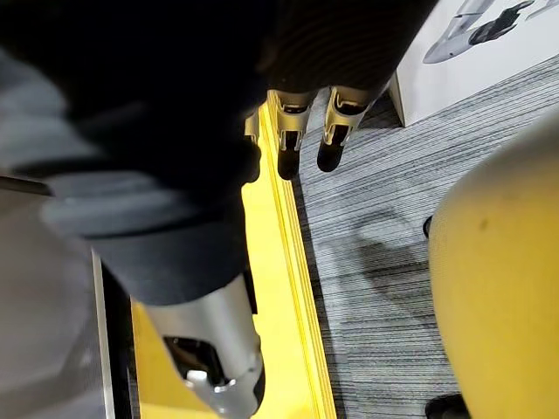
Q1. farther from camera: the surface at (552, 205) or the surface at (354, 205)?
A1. surface at (354, 205)

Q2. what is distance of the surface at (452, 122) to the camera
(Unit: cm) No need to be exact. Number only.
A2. 48

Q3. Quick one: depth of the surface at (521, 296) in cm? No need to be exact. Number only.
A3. 11

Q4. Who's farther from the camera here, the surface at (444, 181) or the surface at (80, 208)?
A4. surface at (444, 181)

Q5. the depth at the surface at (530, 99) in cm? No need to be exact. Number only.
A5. 42

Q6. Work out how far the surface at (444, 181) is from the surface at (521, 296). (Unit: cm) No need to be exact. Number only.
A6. 44

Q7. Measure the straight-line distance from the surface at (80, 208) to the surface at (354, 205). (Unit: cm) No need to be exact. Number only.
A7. 56

